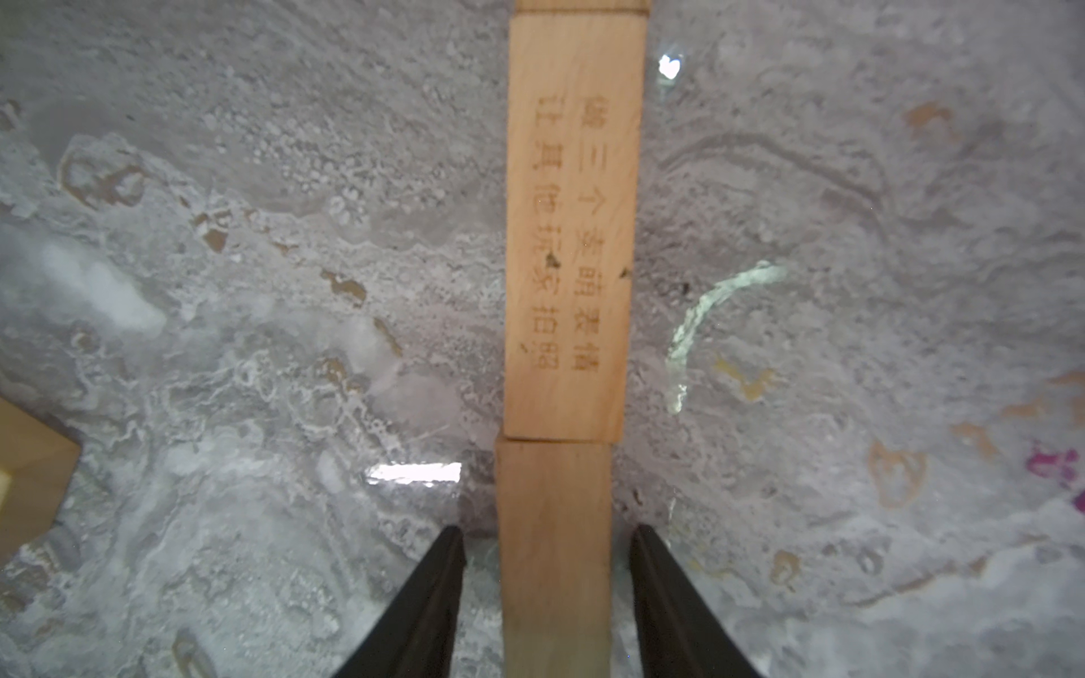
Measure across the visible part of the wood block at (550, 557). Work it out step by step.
Physical size ~ 2.4 cm
Edge pixels: (500, 557), (610, 557)
Apparent size = 610 - 500 = 110 px
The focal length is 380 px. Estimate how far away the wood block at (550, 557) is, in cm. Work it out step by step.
Distance = focal length * physical size / apparent size = 380 * 2.4 / 110 = 8.3 cm
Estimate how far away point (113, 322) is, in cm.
9.6
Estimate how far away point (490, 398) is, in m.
0.094
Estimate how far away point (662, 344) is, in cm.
9.0
